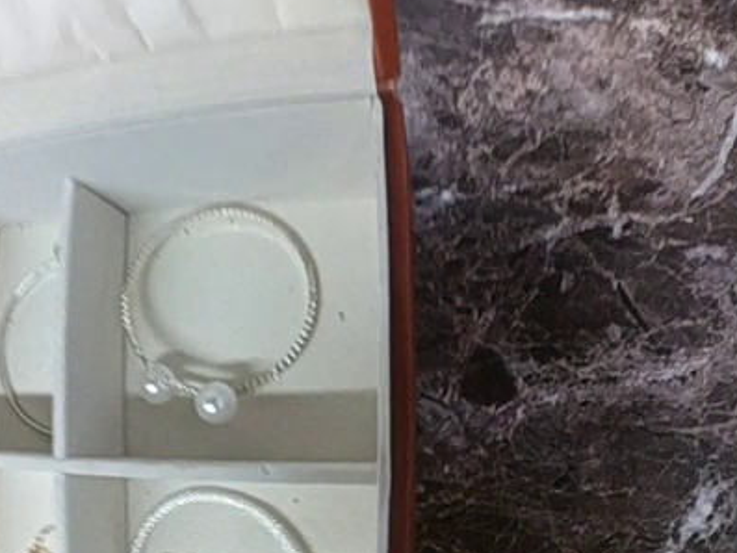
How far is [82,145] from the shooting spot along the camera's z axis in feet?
0.487

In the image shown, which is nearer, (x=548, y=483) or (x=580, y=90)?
(x=548, y=483)

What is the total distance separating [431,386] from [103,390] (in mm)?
95

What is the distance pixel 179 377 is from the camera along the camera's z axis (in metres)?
0.182

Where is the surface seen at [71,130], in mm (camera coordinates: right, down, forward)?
(-73, -38, 144)

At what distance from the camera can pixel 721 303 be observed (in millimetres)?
177

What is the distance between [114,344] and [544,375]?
127 mm

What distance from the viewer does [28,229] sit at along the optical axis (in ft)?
0.645

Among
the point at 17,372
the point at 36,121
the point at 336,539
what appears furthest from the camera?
the point at 17,372

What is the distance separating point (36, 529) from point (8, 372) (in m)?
0.054

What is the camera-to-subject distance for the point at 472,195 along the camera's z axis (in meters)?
0.192

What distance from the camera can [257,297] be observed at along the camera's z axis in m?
0.185

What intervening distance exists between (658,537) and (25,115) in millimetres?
211

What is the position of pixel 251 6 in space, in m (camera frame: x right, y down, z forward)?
(-0.025, -0.062, 0.136)

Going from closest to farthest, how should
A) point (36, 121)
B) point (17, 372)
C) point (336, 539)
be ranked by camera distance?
point (36, 121) → point (336, 539) → point (17, 372)

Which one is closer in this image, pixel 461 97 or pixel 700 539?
pixel 700 539

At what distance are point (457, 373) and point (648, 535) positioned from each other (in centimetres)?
7.5

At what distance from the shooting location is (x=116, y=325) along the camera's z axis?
0.179 m

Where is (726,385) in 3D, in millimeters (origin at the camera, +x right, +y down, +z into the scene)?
(110, 30, 171)

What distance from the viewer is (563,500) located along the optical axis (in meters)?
0.168

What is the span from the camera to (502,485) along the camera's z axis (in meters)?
0.171

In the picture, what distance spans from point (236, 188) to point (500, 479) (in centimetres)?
11.2

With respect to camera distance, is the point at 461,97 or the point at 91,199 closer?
the point at 91,199
